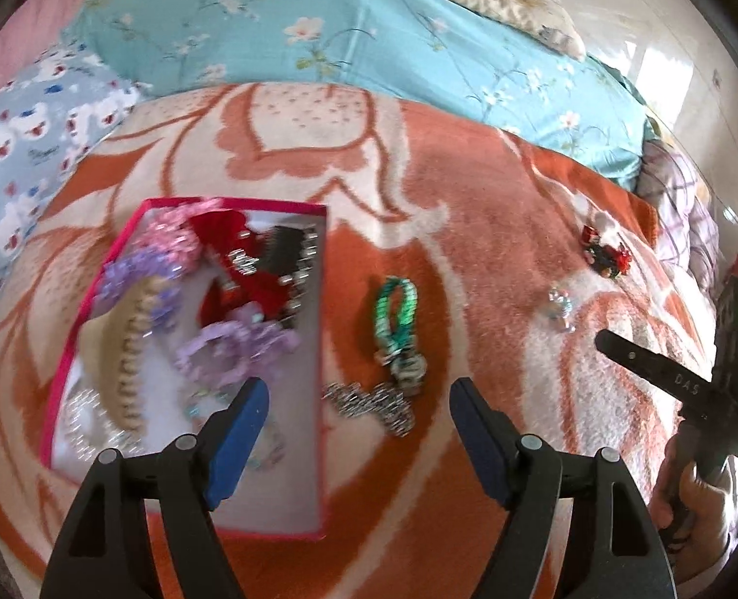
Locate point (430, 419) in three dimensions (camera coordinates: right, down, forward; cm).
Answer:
(4.9, 9.3, 21.8)

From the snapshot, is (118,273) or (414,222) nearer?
(118,273)

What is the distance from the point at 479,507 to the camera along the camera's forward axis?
0.160 meters

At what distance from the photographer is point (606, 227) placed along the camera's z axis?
392 millimetres

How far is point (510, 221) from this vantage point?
1.229 feet

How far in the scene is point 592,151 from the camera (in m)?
0.518

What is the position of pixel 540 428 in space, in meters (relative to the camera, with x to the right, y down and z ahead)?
(0.138, 0.102, 0.195)

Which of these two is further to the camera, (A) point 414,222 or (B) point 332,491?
(A) point 414,222

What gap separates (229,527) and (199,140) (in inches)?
18.43

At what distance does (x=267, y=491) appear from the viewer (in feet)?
0.506

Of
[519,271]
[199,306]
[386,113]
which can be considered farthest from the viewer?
[386,113]

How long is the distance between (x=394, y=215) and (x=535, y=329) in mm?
214

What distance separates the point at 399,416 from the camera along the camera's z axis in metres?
0.220

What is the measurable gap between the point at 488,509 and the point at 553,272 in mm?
291

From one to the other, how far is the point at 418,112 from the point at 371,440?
47.4 centimetres

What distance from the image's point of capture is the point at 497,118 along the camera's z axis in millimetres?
485

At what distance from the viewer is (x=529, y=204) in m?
0.398
